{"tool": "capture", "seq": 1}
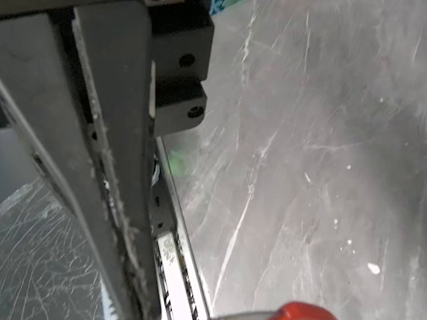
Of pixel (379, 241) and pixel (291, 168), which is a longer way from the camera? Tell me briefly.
Farther: pixel (291, 168)
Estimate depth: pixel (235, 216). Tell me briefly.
About 464 mm.
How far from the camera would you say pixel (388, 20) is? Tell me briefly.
Around 535 mm.
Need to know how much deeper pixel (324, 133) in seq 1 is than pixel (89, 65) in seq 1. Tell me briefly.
Pixel (324, 133) in seq 1 is farther by 384 mm.
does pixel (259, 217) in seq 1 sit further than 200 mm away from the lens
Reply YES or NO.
YES.
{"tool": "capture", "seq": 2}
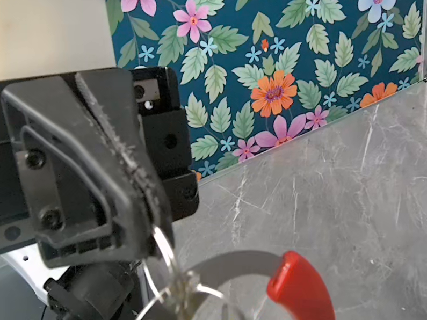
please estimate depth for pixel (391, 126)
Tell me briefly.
About 680 mm.
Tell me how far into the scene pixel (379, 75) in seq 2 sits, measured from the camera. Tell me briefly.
Pixel (379, 75) in seq 2 sits about 808 mm away.
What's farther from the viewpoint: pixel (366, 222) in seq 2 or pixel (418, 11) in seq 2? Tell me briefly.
Pixel (418, 11) in seq 2, it's more distant.
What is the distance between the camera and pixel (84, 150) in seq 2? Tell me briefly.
I'd estimate 95 mm.
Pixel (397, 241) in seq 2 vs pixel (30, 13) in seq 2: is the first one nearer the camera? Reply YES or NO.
NO.
